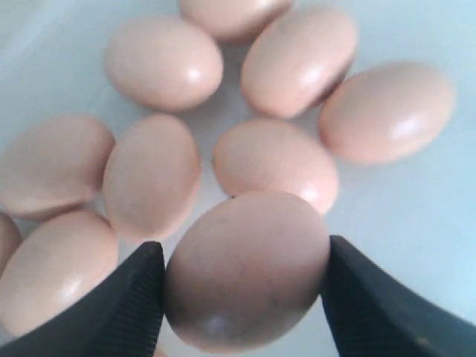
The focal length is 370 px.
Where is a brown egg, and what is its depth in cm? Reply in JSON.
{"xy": [245, 271], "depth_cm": 8.9}
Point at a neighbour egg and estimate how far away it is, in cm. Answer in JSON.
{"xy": [162, 62], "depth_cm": 15.8}
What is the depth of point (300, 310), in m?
0.092
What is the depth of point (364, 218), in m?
0.182
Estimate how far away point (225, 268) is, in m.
0.090
